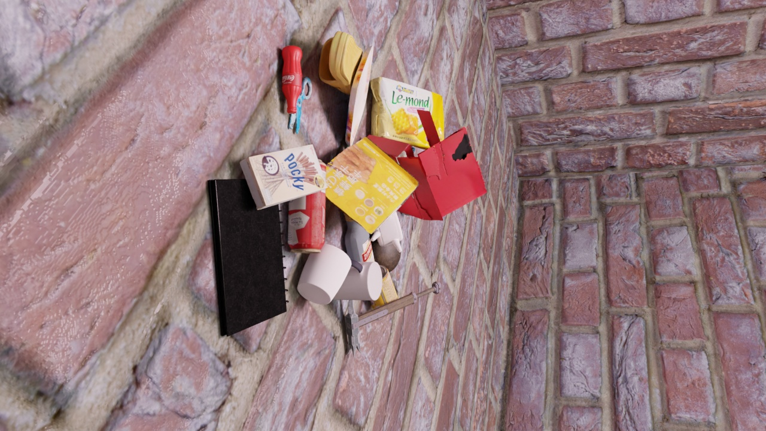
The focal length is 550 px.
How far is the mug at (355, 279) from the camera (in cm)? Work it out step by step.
Opposite edges: (338, 290), (381, 290)
True size across the line of sight ≈ 8.8 cm
Apparent size = 381 - 338 = 43 px
Depth = focal length · true size / apparent size = 550 · 8.8 / 43 = 112.6 cm
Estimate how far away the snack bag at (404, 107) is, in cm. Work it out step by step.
Opposite edges: (371, 115), (444, 115)
True size across the line of sight ≈ 19.0 cm
Apparent size = 444 - 371 = 73 px
Depth = focal length · true size / apparent size = 550 · 19.0 / 73 = 143.2 cm
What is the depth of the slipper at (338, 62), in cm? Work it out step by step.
Opposite edges: (347, 33), (330, 86)
True size across the line of sight ≈ 11.3 cm
Apparent size = √((347 - 330)² + (86 - 33)²) = 56 px
Depth = focal length · true size / apparent size = 550 · 11.3 / 56 = 111.0 cm
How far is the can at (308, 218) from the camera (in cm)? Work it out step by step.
Opposite edges: (306, 195), (305, 253)
True size across the line of sight ≈ 10.5 cm
Apparent size = √((306 - 305)² + (253 - 195)²) = 58 px
Depth = focal length · true size / apparent size = 550 · 10.5 / 58 = 99.6 cm
